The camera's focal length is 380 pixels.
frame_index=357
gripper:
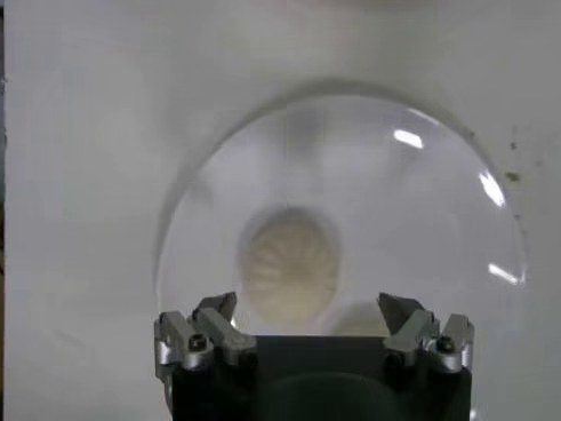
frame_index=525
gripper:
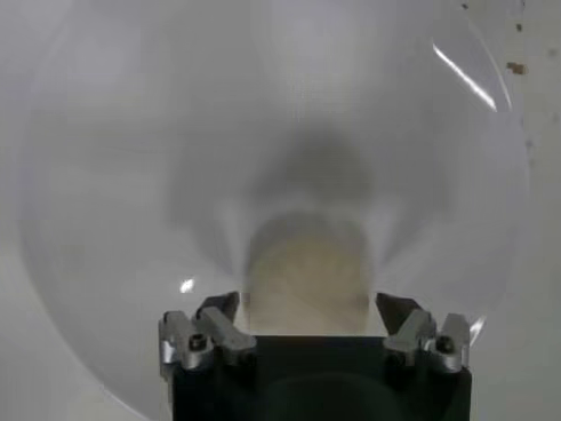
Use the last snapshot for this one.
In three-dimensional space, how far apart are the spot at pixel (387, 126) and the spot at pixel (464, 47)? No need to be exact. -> 7 centimetres
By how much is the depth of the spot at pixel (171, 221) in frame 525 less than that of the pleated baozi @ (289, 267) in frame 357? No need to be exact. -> 7 centimetres
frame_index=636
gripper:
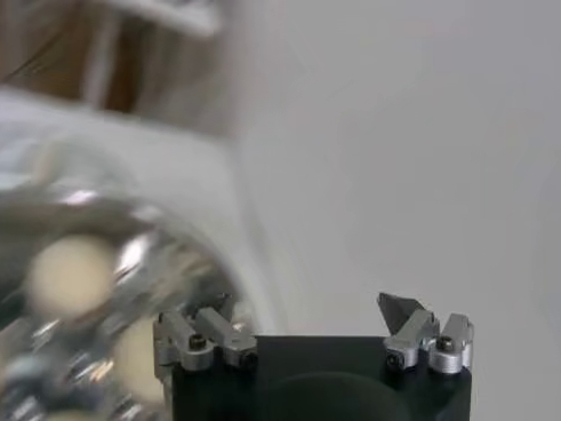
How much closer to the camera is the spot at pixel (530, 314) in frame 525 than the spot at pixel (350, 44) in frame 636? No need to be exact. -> 32 centimetres
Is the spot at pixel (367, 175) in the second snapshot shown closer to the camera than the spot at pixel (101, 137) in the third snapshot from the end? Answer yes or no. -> Yes
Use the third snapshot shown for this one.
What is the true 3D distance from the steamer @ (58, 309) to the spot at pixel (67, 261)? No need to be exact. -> 4 centimetres
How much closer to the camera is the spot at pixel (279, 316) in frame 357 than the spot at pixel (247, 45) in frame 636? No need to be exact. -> 60 centimetres
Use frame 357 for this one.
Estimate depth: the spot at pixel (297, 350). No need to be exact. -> 15 centimetres
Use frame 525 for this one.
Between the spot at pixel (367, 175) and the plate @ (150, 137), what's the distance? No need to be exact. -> 14 centimetres
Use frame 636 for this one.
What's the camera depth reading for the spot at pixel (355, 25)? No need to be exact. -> 59 centimetres
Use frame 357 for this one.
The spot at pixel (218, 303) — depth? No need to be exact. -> 20 centimetres
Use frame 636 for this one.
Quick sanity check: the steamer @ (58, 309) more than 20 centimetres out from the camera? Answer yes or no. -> Yes
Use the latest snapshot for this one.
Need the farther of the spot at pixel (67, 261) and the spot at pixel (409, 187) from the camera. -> The spot at pixel (409, 187)
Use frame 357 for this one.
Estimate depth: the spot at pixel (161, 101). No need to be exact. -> 31 centimetres
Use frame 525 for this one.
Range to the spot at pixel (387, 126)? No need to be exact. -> 25 centimetres
